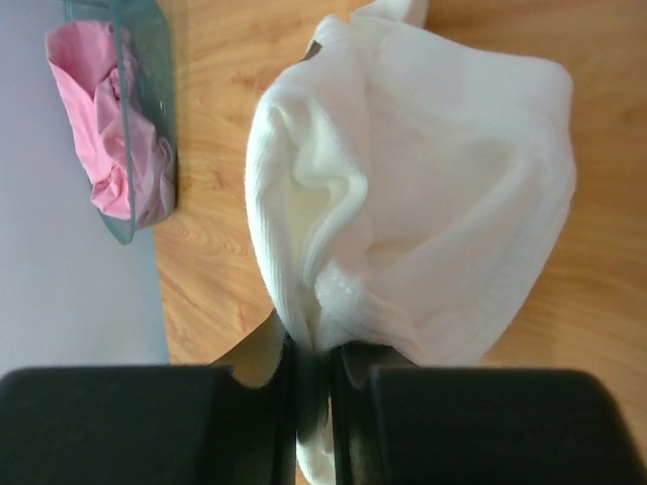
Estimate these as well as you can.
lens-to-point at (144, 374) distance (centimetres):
3.4
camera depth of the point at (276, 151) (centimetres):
9.3
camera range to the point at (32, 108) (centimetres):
61.1
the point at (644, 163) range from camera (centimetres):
17.0
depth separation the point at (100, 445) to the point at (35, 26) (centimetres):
56.1
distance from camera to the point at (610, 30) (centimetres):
17.1
